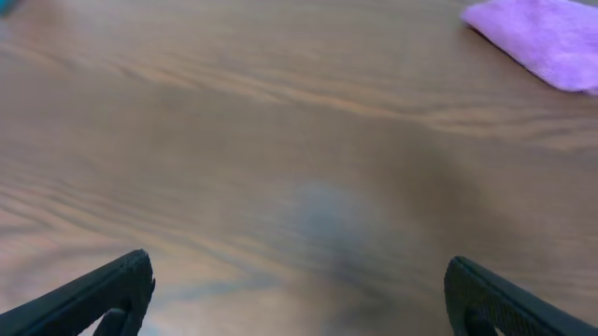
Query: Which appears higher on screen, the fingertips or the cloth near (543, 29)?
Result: The cloth near (543, 29)
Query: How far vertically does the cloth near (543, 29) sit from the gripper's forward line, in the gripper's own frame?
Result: 2.8 inches up
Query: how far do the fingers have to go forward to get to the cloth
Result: Approx. 11.9 inches
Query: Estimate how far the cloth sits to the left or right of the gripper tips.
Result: 10.8 inches right
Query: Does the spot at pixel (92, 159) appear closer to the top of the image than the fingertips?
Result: Yes
